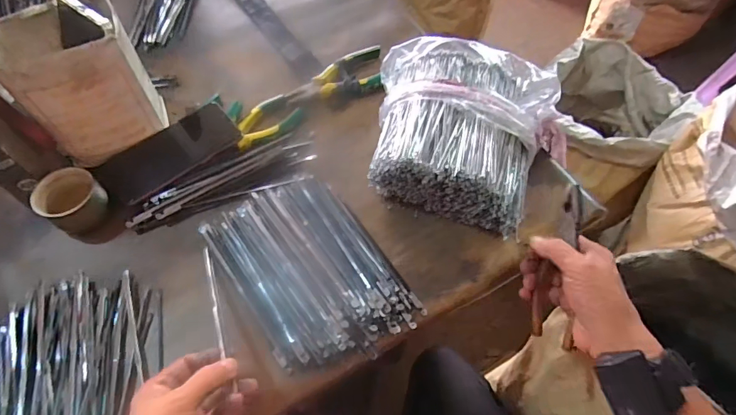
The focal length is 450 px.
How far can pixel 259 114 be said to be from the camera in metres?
0.583

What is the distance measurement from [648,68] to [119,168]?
1.046 metres

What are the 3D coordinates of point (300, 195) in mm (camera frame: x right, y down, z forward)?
(-78, -14, 517)

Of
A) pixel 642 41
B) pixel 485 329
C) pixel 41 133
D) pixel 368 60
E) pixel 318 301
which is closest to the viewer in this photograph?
pixel 318 301

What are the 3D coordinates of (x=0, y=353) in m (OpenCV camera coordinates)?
(-0.353, 0.140, 0.428)

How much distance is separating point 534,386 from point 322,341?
36.2cm

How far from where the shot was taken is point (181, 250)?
0.494 metres

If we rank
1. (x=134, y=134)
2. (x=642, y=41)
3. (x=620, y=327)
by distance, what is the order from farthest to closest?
(x=642, y=41) → (x=134, y=134) → (x=620, y=327)

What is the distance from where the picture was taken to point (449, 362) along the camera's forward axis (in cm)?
63.3

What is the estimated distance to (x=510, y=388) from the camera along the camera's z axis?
0.671 metres

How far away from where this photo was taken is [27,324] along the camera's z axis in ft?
1.447

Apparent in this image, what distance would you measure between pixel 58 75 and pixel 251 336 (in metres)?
0.318

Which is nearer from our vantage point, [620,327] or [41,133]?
[620,327]

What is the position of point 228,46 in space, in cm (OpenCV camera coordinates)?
(-21.1, -24.3, 67.4)

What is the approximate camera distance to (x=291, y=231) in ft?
1.587

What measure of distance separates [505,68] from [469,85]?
0.190 feet

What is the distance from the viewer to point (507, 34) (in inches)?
79.46

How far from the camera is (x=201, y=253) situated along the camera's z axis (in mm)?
490

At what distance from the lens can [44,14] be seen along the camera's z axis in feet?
1.555

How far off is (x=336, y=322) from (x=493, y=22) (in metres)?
1.951

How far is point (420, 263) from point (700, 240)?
462 millimetres

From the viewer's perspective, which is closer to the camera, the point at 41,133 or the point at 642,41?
the point at 41,133
